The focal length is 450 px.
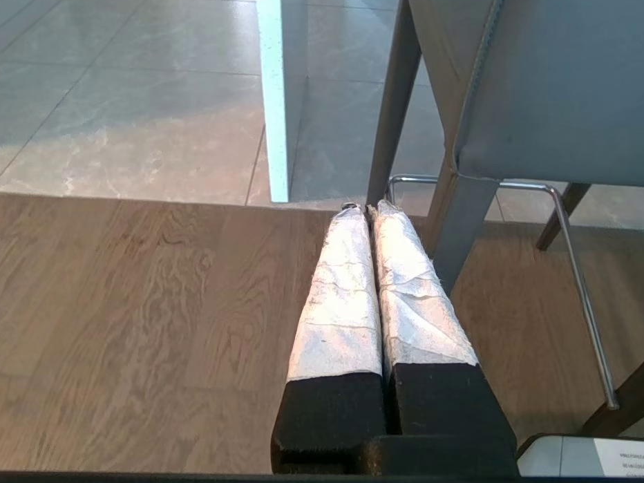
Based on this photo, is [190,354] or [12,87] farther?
[12,87]

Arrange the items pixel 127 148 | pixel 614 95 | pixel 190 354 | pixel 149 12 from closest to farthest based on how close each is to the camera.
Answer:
1. pixel 614 95
2. pixel 190 354
3. pixel 127 148
4. pixel 149 12

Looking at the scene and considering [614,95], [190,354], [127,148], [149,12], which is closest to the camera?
[614,95]

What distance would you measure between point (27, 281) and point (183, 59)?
90.2cm

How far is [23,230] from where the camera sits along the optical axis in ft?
3.11

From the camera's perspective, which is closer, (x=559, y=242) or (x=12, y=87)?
(x=559, y=242)

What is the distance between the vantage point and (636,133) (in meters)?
0.28

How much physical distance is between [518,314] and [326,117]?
737 millimetres

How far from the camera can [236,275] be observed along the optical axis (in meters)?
0.89

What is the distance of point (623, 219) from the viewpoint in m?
1.03

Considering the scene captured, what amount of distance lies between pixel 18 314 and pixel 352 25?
1420 millimetres

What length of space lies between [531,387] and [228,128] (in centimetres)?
94.4

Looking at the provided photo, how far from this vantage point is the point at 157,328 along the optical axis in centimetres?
80.8

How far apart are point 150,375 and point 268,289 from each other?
0.26 m

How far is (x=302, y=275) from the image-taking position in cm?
90.2

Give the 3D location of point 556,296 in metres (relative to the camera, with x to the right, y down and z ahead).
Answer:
(0.467, 0.110, 0.886)

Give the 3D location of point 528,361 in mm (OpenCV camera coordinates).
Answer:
(368, 214, 794)

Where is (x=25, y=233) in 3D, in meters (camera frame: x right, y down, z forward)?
(-0.621, -0.016, 0.942)

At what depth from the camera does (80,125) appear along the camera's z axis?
3.930ft

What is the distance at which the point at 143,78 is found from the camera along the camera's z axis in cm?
137.1

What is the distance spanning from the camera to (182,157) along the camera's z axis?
1122 millimetres

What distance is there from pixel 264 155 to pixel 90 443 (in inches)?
28.89
